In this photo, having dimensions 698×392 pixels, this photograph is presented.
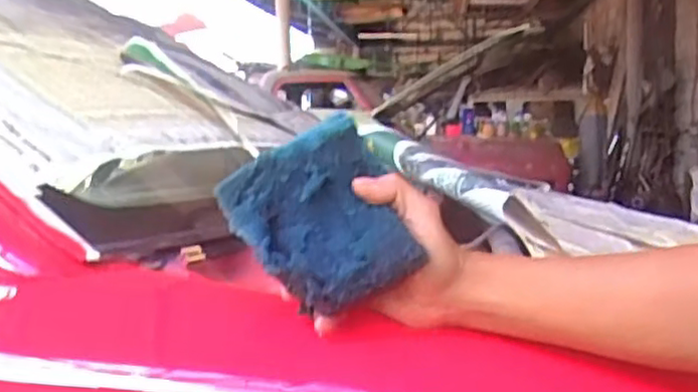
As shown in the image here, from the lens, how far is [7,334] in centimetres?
50.0

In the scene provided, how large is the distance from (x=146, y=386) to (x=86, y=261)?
0.10 meters

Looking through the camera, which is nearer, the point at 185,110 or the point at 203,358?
the point at 203,358

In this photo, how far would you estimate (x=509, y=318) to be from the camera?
1.420 feet

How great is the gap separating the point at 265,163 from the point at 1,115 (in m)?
0.29

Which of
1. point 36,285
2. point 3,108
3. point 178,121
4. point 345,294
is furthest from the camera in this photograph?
point 178,121

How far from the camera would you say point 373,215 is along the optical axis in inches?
16.88

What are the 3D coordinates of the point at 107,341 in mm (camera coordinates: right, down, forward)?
(-172, 103, 494)

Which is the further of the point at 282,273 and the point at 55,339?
the point at 55,339

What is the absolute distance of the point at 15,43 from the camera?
0.72 m

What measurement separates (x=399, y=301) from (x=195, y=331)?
0.492 ft

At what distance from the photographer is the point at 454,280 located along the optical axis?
430 millimetres

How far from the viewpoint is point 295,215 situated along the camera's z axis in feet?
1.44

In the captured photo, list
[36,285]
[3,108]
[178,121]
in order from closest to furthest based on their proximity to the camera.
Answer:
[36,285], [3,108], [178,121]

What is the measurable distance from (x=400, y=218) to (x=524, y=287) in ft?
0.28

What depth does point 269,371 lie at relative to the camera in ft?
1.60

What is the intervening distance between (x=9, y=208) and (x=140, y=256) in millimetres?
102

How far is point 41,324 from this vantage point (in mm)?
495

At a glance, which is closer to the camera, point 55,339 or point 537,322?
point 537,322

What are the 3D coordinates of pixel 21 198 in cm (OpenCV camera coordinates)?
(-25.2, 0.2, 53.6)

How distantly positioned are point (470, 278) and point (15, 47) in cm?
53.6

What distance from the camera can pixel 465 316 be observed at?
1.446 feet

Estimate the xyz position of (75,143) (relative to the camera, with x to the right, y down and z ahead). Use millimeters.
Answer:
(-239, -46, 607)
